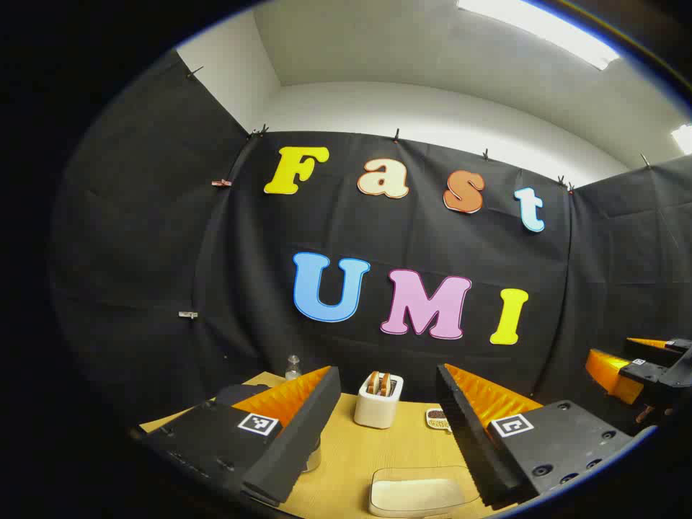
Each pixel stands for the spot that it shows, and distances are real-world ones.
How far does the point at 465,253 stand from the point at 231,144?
1454mm

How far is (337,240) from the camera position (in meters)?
0.99

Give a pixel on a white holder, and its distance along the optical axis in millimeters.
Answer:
[378, 401], 560 millimeters

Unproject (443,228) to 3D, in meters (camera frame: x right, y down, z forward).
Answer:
(0.411, -0.156, 0.909)

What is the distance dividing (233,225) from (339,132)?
0.79 metres

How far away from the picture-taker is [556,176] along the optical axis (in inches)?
32.34

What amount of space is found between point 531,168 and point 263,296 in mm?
1579

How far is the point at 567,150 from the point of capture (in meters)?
0.82

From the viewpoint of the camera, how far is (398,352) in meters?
0.87

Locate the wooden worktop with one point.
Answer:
[353, 462]

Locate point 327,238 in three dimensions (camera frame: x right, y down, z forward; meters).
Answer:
(-0.082, -0.101, 1.004)

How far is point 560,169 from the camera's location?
0.82m

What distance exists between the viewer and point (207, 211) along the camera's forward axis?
3.513 ft

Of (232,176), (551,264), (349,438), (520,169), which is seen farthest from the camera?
(232,176)

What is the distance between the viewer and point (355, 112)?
112.4 centimetres

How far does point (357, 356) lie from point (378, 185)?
0.86 metres

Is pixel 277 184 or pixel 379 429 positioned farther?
pixel 277 184

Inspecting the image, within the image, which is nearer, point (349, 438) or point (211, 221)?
point (349, 438)

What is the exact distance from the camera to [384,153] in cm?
102.9
